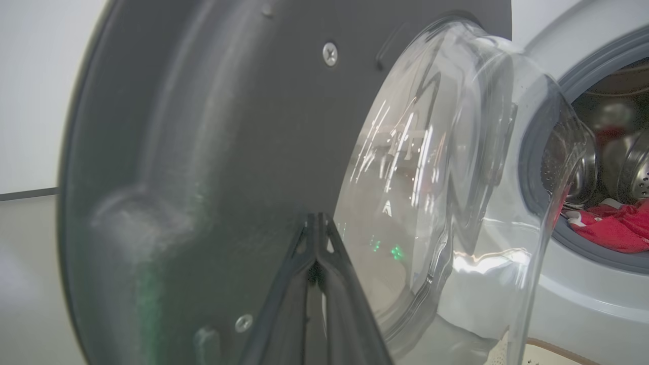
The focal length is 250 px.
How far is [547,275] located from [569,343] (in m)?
0.15

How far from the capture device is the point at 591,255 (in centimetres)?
37.6

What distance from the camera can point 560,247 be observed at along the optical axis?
398 millimetres

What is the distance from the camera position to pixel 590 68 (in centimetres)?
29.4

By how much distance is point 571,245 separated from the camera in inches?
15.30

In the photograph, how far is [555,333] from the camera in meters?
0.44

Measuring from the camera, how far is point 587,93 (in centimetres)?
30.7

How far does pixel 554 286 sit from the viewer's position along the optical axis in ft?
1.36

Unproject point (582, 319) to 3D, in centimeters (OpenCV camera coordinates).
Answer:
(44.5, 21.4, 40.3)

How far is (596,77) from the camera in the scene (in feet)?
0.96

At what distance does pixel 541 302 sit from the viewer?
1.431 feet

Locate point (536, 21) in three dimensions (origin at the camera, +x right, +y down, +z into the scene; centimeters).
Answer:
(26.9, -22.2, 29.8)

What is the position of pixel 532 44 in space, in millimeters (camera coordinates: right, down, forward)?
(276, -202, 314)

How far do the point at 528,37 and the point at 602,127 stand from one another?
0.17m
